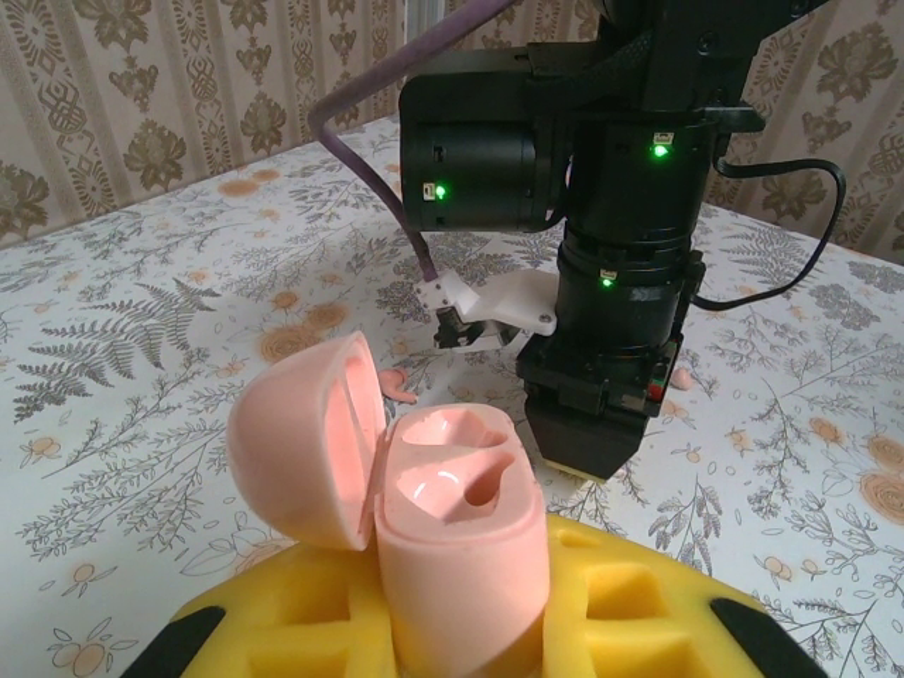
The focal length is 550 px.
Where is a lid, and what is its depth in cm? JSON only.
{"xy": [308, 420], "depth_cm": 5.7}
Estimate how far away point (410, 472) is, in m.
0.071
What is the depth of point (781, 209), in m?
0.655
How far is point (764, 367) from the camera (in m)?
0.416
